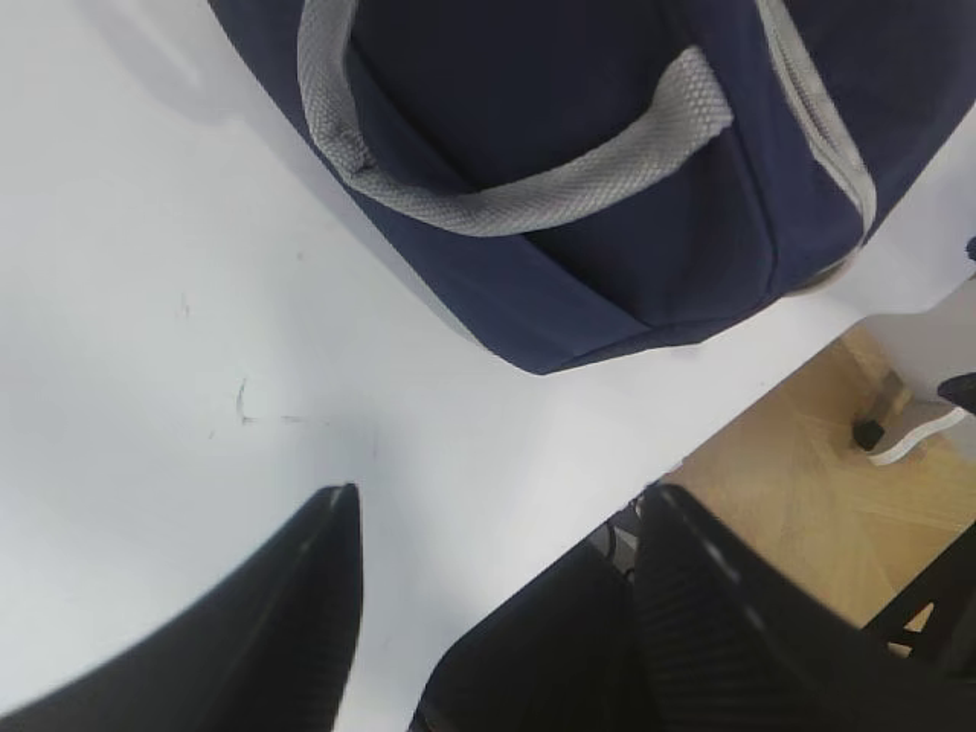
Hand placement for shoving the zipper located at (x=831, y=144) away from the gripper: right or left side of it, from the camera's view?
Left
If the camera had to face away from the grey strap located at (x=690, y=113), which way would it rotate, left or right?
Left
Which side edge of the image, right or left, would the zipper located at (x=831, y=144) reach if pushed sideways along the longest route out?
Left
